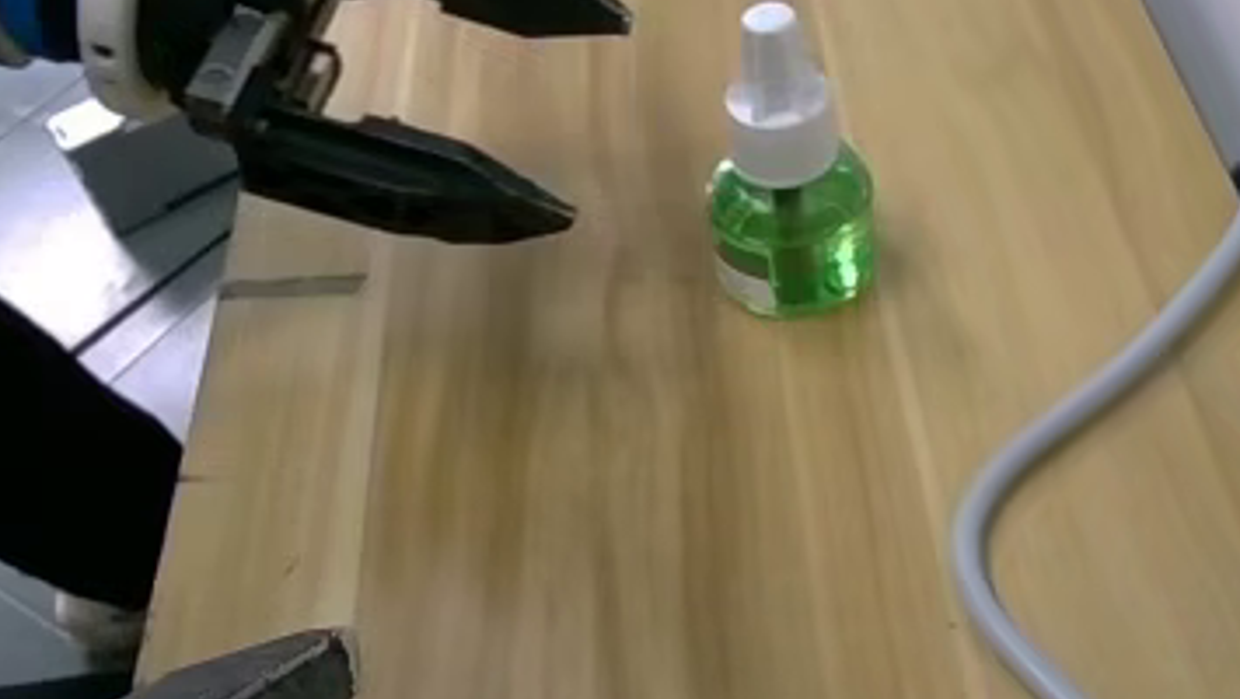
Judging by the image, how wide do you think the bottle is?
About 34 mm.
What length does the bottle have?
About 76 mm.
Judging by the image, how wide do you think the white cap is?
About 24 mm.
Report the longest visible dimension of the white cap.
About 43 mm.
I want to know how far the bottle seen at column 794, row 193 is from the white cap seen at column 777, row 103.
About 23 mm.
